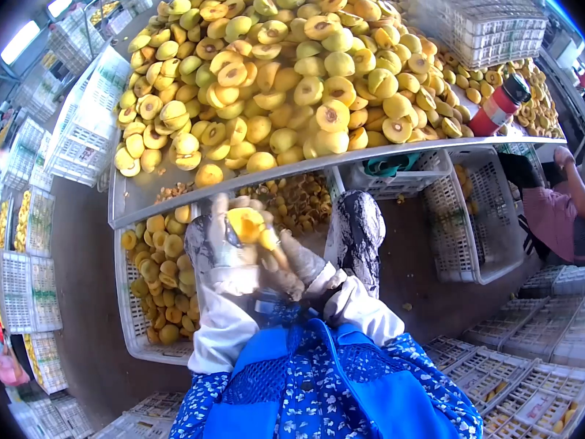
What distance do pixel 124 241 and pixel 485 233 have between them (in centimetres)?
150.4

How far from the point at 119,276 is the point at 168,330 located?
0.841 ft

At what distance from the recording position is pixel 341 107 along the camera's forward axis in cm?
38.5

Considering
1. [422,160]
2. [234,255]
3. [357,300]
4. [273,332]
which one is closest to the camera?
[273,332]

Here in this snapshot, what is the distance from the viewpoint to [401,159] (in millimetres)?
593

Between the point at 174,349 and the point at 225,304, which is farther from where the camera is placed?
the point at 174,349

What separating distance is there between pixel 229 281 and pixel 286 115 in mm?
372

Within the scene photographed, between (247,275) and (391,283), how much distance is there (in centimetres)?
68.0

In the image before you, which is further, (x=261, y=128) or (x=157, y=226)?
(x=157, y=226)

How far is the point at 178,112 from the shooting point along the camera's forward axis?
44.9cm

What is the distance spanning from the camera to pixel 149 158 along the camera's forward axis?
1.612 ft

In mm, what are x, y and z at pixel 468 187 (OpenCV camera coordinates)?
(830, -160, 815)

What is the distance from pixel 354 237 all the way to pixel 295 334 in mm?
216

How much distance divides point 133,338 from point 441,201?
1239 mm

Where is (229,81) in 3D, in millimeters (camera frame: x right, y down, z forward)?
(-133, -291, 395)

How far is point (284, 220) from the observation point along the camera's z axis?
27.06 inches

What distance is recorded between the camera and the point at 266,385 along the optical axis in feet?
0.61

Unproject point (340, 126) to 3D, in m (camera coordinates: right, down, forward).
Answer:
(0.093, -0.183, 0.407)

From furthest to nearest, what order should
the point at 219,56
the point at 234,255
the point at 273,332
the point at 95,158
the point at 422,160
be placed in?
the point at 422,160 → the point at 95,158 → the point at 219,56 → the point at 234,255 → the point at 273,332

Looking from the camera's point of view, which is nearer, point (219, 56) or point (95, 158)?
point (219, 56)

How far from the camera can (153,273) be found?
0.57 m

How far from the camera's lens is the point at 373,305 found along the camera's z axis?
0.34 metres

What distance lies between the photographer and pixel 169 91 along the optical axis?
18.32 inches
